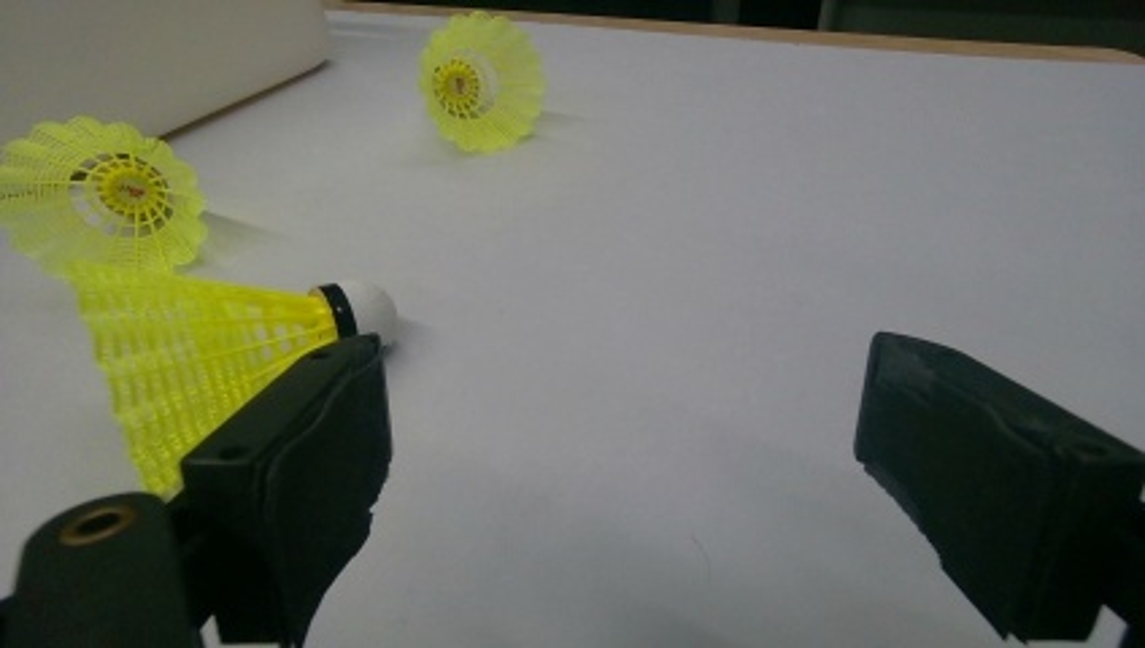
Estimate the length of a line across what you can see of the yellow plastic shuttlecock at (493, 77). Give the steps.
Physical size ≈ 6.0 cm
Opposite edges: (427, 99), (537, 63)
Size in pixels = √((537 - 427)² + (99 - 63)²) = 116 px
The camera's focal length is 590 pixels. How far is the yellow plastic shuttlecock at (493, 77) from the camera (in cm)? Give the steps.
Distance = focal length × physical size / size in pixels = 590 × 6.0 / 116 = 30.5 cm
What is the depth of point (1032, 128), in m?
0.286
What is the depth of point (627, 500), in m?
0.149
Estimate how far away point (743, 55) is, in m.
0.389
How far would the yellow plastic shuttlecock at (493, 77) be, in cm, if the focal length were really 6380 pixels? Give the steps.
Distance = focal length × physical size / size in pixels = 6380 × 6.0 / 116 = 330.0 cm
